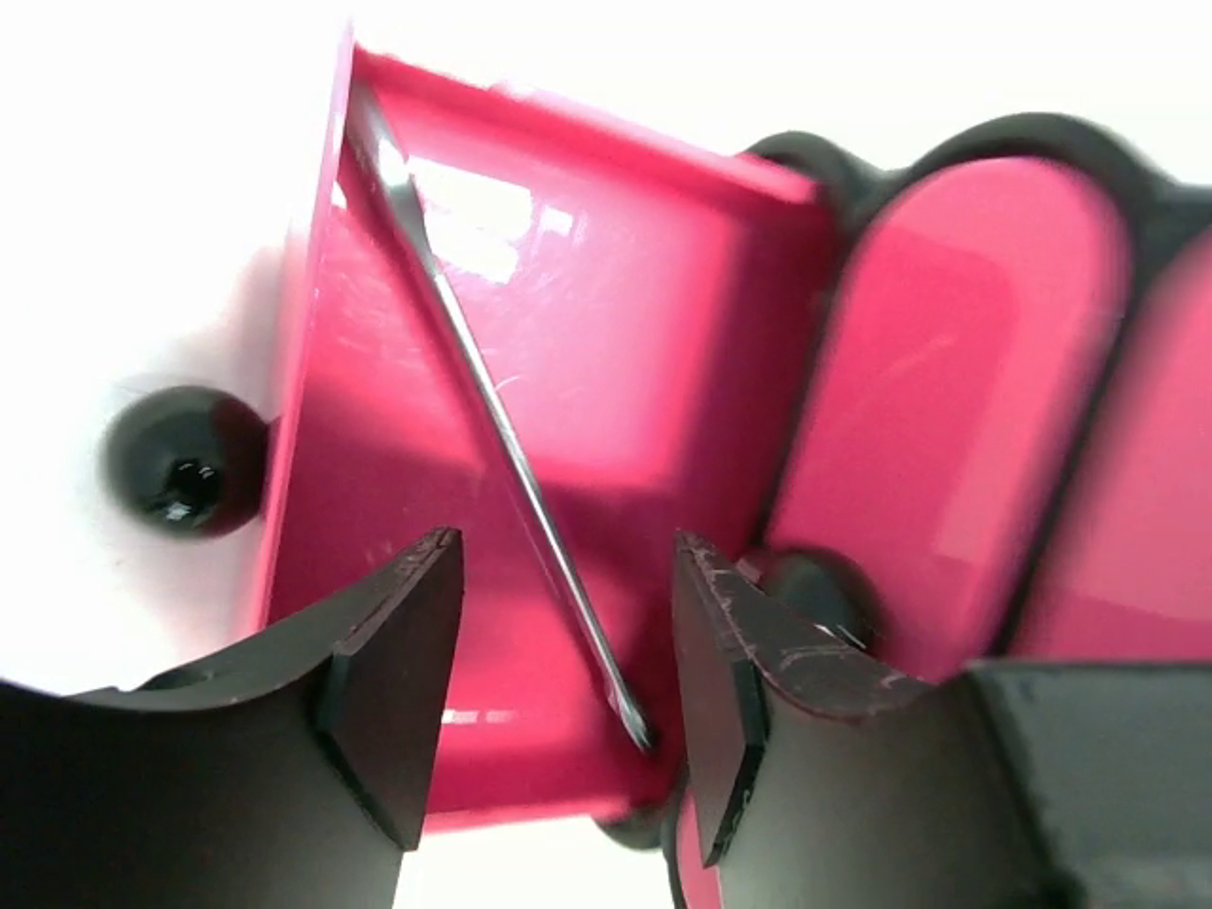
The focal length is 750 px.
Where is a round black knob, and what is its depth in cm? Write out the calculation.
Pixel: (186, 449)
Edges: (181, 535), (190, 387)
Apparent size = √((190 - 181)² + (535 - 387)²) = 148 px
Real size ≈ 2.9 cm
Depth = focal length × real size / apparent size = 750 × 2.9 / 148 = 14.7 cm
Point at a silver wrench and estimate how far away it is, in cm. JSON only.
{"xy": [381, 156], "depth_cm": 15.4}
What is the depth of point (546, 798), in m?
0.203
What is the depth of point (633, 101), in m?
0.192
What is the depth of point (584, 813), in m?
0.203
